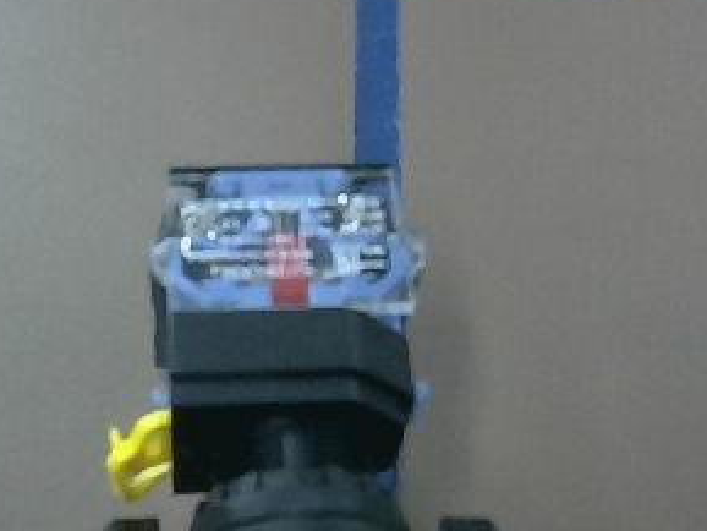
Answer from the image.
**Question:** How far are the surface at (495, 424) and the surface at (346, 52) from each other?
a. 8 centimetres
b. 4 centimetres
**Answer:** a

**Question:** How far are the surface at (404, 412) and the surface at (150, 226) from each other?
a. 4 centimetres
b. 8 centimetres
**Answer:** b

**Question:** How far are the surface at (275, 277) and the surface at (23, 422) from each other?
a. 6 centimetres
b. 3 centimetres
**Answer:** a

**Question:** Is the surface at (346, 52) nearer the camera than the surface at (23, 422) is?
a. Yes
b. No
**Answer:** b

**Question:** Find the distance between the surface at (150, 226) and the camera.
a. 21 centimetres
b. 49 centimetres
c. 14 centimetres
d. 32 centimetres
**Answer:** a

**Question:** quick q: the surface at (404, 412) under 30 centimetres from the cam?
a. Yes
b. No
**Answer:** a

